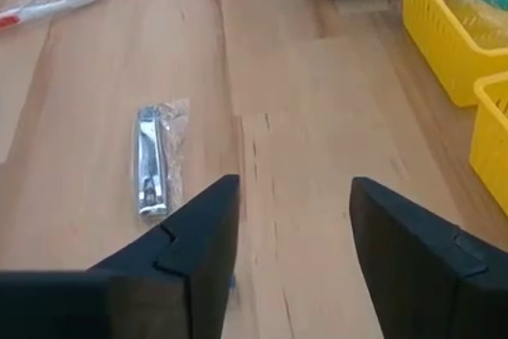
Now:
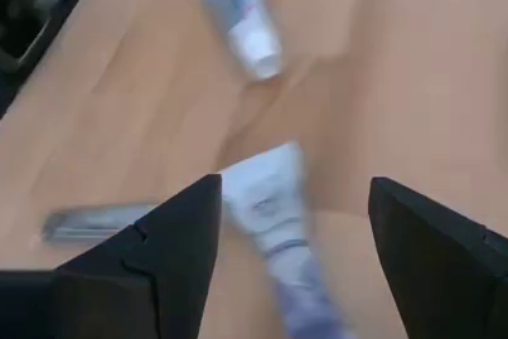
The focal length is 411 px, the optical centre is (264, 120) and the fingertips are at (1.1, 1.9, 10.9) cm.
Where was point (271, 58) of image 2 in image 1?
out of view
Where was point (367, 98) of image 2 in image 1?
[23, 192]
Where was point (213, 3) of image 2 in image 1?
out of view
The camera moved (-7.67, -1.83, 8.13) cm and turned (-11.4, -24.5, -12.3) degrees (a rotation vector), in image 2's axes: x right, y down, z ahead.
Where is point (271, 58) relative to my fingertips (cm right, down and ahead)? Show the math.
In image 1: out of view, so can't triangulate
Estimated depth ≈ 19.6 cm
Right of the camera = (x − centre x) × depth / focal length = (271 − 264) × 19.6 / 411 = 0.3 cm
Down from the camera = (y − centre y) × depth / focal length = (58 − 120) × 19.6 / 411 = -3.0 cm
From the fingertips = (right, down, depth) − fingertips = (0.3, -3.0, 19.6) − (1.1, 1.9, 10.9) = (-0.8, -4.9, 8.7) cm
Between the fingers? no
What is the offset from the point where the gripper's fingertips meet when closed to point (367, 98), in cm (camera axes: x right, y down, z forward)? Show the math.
In image 1: (23, 192)
Lens distortion: small
Without the rotation = (23, 192) rotated by (11.4, 24.5, 12.3) degrees = (222, 77)
Shift in x = 222 − 367 = -145 px
Pixels from centre = 222 − 264 = -42 px
Depth = (focal length × move right − pixels from centre × move ahead) / shift = (411 × (-7.67) − (-42) × 8.13) / (-145) = (-3152.37 − (-341.46)) / (-145) = -2810.91 / (-145) = 19.4 cm
Right of the camera = (x − centre x) × depth / focal length = (367 − 264) × 19.4 / 411 = 4.9 cm
Down from the camera = (y − centre y) × depth / focal length = (98 − 120) × 19.4 / 411 = -1.0 cm
From the fingertips = (right, down, depth) − fingertips = (4.9, -1.0, 19.4) − (1.1, 1.9, 10.9) = (3.8, -2.9, 8.5) cm
Between the fingers? no
